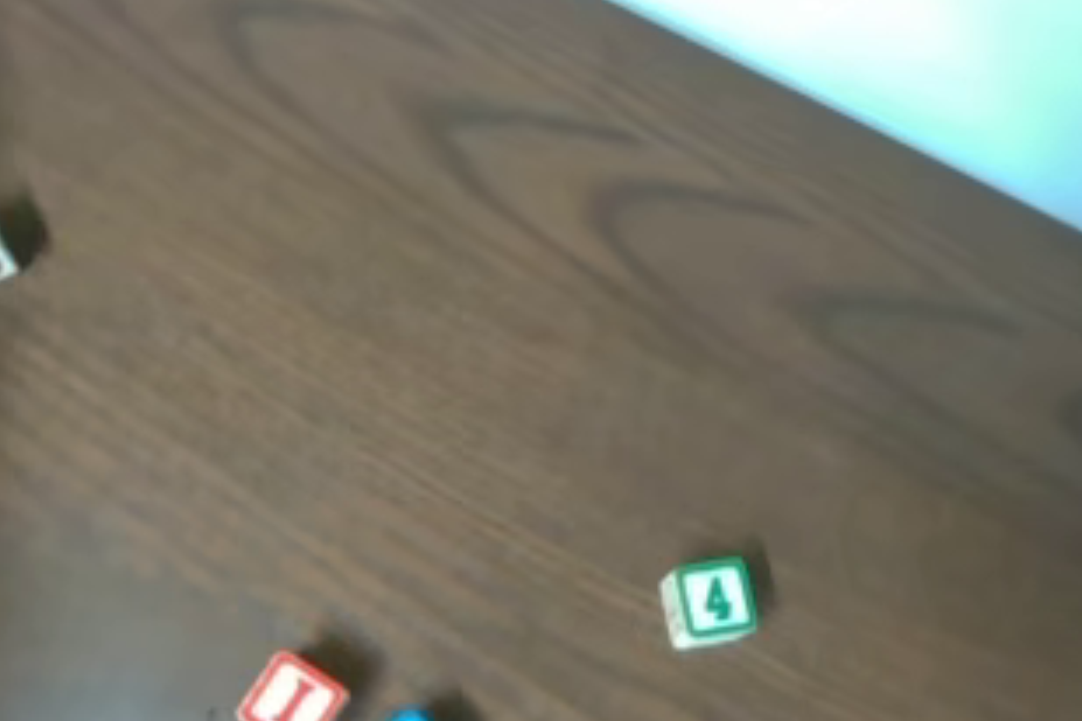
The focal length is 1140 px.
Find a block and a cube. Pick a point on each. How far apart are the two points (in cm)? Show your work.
Block: at (288, 705), depth ~ 42.6 cm
Cube: at (709, 603), depth ~ 45.5 cm
Offset across the image ~ 16.5 cm
Depth offset = 45.5 - 42.6 = 2.9 cm
Distance = sqrt(offset across the image**2 + depth offset**2) = sqrt(16.5**2 + 2.9**2) = 16.8 cm
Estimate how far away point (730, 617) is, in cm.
45.4
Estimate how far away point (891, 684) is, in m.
0.484
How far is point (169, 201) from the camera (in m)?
0.512
